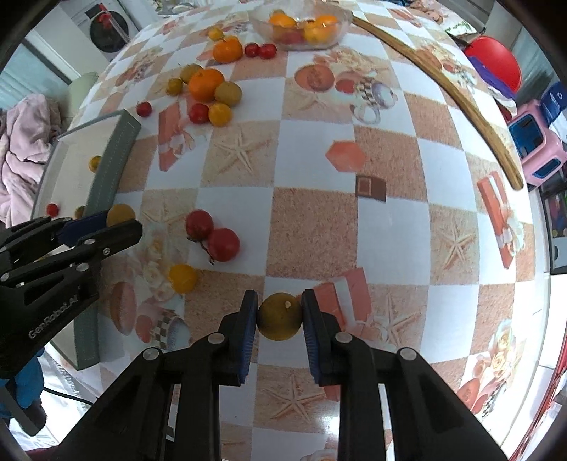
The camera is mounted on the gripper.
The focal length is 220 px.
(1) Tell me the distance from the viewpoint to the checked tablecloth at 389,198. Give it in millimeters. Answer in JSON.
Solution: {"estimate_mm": 150}
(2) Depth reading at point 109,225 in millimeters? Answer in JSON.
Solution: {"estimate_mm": 126}
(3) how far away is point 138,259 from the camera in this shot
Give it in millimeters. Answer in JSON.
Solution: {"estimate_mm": 168}
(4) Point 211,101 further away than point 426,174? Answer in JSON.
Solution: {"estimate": true}
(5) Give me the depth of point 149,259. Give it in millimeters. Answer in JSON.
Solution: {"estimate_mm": 166}
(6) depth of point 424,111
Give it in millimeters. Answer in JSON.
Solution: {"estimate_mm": 158}
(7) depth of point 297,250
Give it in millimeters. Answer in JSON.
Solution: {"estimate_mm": 153}
